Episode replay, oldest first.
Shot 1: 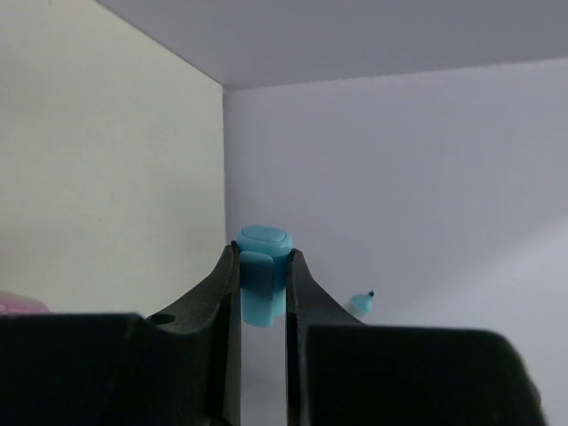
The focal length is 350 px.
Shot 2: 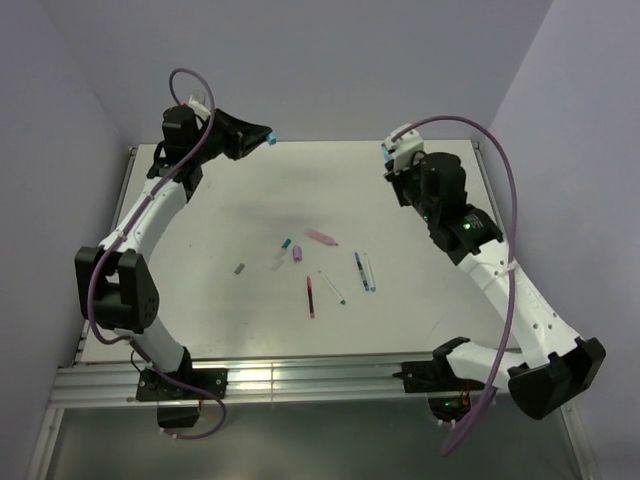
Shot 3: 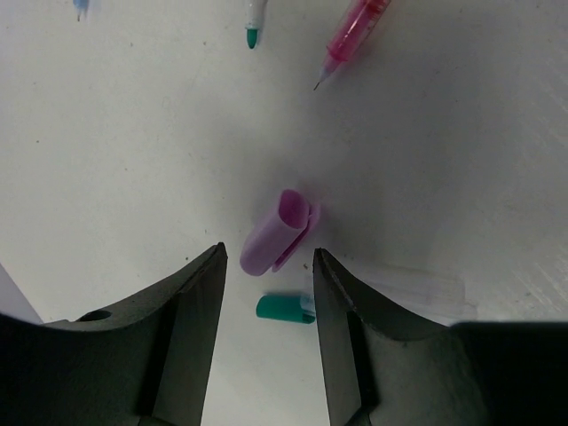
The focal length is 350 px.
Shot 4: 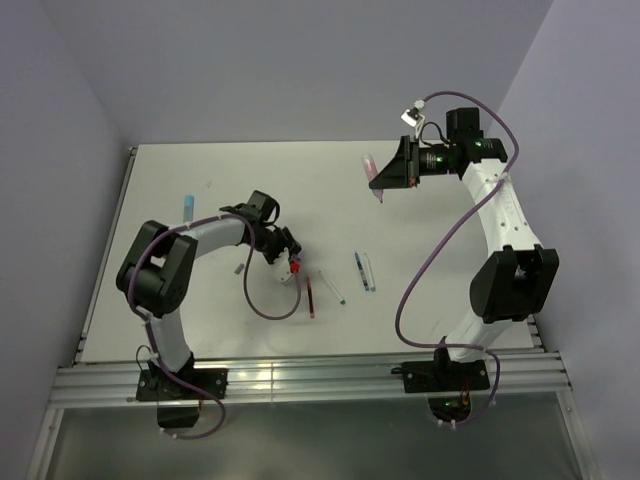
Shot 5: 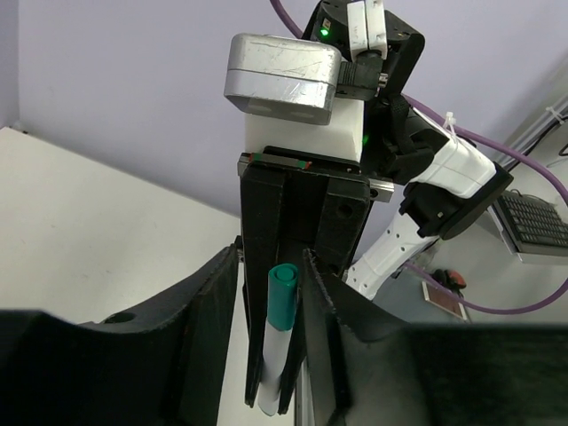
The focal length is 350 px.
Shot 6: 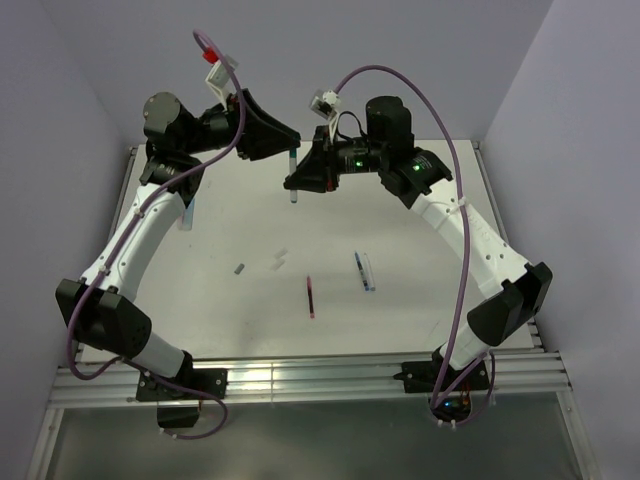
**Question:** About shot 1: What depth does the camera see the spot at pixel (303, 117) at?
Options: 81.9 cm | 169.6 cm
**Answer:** 81.9 cm

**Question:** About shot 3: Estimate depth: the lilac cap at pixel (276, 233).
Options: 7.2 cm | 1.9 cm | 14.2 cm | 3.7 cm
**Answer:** 14.2 cm

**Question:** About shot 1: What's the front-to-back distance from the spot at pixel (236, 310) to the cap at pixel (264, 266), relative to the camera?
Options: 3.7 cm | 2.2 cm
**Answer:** 3.7 cm

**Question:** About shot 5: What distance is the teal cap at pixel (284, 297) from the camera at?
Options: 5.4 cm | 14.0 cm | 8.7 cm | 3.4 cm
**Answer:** 14.0 cm

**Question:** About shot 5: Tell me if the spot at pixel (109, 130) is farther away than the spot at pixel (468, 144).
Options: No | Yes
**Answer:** Yes

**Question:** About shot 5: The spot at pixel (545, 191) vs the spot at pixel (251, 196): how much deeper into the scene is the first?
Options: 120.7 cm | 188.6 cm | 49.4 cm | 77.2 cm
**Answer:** 77.2 cm

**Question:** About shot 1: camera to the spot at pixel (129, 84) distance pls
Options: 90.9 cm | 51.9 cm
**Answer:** 51.9 cm

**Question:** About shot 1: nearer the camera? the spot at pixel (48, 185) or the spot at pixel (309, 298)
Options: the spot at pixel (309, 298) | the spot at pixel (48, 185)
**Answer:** the spot at pixel (309, 298)

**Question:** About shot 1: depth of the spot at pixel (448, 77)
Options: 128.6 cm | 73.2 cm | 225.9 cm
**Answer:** 73.2 cm

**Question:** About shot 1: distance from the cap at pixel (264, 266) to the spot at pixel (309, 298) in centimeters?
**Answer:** 3.1 cm

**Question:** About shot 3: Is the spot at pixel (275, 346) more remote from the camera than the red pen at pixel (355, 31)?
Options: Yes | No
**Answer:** Yes

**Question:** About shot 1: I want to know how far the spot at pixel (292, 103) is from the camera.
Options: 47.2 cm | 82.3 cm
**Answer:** 82.3 cm

